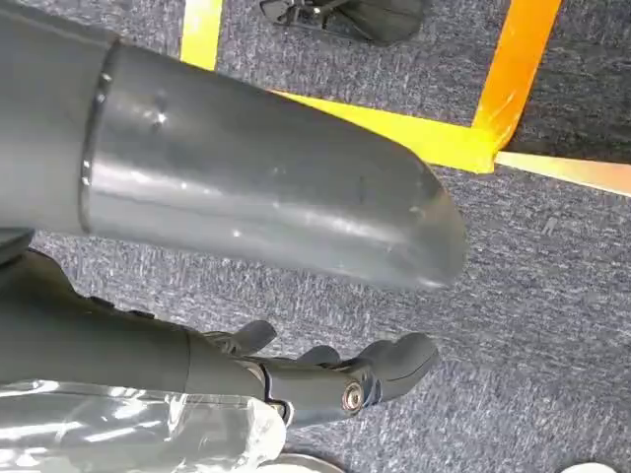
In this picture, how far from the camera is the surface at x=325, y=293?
75.6 centimetres
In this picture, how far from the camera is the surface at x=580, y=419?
69.6 centimetres
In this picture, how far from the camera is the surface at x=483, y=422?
73.8 centimetres
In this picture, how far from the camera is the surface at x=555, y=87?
59.4 centimetres
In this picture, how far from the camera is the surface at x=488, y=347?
70.4 centimetres
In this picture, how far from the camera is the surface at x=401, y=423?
77.7 centimetres
